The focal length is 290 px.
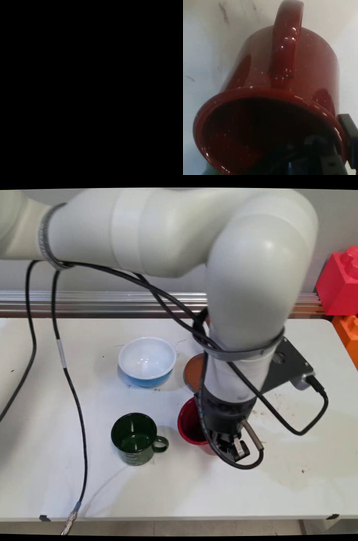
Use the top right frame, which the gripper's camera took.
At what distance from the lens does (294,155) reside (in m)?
0.135

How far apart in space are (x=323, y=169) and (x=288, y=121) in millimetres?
114

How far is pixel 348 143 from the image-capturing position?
0.486 ft

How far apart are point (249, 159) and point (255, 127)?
2.8cm

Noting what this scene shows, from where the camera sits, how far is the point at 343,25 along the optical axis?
1.009ft

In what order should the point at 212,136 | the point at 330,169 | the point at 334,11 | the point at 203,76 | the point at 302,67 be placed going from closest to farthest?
1. the point at 330,169
2. the point at 302,67
3. the point at 212,136
4. the point at 334,11
5. the point at 203,76

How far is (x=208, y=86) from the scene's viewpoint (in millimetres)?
345

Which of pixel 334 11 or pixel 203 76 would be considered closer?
pixel 334 11

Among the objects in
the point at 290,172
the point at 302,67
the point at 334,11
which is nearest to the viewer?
the point at 290,172

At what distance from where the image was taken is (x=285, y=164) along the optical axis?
131 mm

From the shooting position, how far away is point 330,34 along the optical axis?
1.022 ft

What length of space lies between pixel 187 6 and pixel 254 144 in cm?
19.0

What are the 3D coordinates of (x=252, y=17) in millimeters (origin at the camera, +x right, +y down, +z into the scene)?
(-20, -77, 320)

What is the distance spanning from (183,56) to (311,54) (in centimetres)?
20.7

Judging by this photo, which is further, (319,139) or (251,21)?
(251,21)

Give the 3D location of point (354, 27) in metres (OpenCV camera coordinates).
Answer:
(0.090, -0.064, 0.306)

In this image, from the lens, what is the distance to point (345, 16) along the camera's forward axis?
30.5 cm

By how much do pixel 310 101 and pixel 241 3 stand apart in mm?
209

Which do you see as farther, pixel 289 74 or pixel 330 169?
pixel 289 74

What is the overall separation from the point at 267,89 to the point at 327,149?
0.130 feet

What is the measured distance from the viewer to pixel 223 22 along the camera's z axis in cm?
32.5

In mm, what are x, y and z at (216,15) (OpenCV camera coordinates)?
(-60, -80, 324)

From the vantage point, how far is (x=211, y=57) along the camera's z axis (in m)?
0.336
